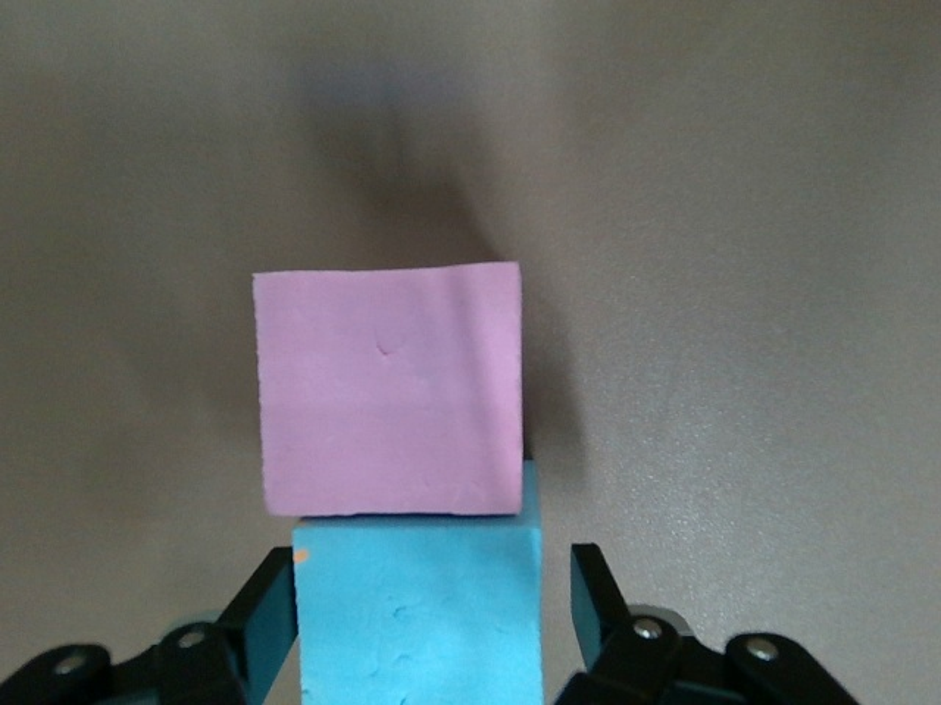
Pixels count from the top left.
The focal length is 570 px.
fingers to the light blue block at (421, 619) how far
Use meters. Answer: 0.031 meters
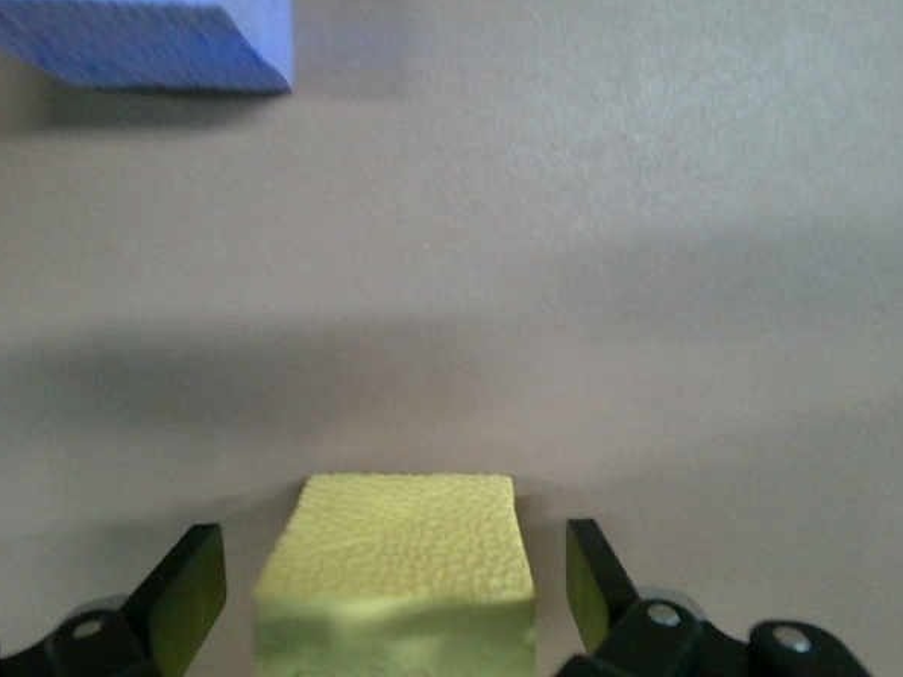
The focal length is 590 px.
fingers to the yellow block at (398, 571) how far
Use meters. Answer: 0.042 meters
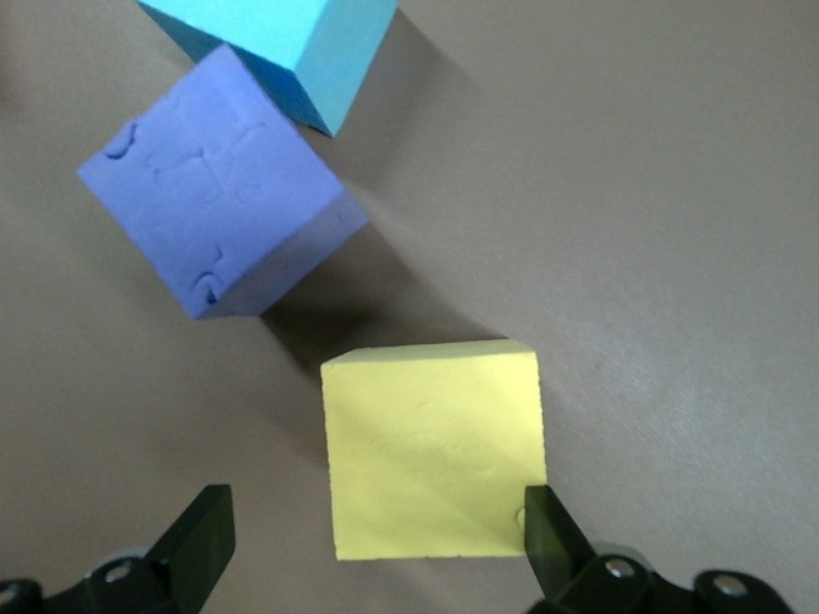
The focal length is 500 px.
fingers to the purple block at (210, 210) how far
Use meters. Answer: 0.104 meters
